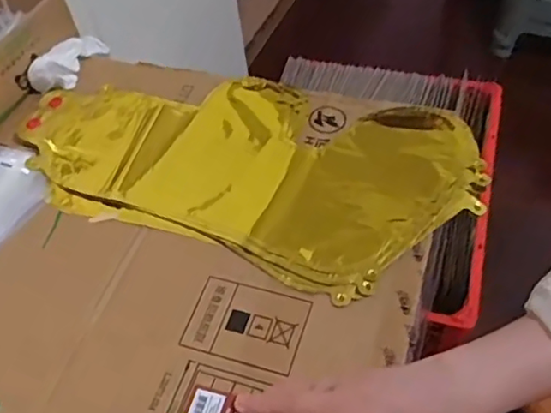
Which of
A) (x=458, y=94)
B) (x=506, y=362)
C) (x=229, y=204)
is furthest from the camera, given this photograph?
(x=458, y=94)

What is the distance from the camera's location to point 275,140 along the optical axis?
614 millimetres

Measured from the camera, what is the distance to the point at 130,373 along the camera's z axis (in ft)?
1.534

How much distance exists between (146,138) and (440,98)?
1.985 ft

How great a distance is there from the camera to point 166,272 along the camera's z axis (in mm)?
525

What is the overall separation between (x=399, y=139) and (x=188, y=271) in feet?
0.789

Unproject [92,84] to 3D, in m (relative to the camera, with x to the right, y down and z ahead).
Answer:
(-0.202, -0.135, 0.687)

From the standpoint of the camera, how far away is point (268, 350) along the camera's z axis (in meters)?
0.473

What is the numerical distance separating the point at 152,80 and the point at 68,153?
0.467ft

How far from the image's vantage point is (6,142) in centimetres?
62.4

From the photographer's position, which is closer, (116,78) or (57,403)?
(57,403)

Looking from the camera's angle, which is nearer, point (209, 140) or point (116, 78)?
point (209, 140)

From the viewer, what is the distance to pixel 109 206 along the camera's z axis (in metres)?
0.570

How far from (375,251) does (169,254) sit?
0.582 ft

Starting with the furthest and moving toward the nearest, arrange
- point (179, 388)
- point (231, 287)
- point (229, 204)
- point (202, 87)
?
point (202, 87), point (229, 204), point (231, 287), point (179, 388)

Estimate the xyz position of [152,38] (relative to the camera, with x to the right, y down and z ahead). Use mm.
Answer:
(-271, -373, 1376)

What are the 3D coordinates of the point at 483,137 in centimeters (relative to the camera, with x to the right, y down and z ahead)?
(34.1, -11.3, 100.4)

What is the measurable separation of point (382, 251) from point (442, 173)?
4.21 inches

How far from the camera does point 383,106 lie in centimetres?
64.2

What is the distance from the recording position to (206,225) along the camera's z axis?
21.57 inches

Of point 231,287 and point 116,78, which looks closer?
point 231,287

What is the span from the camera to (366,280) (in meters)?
0.501

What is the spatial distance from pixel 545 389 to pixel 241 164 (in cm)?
32.7
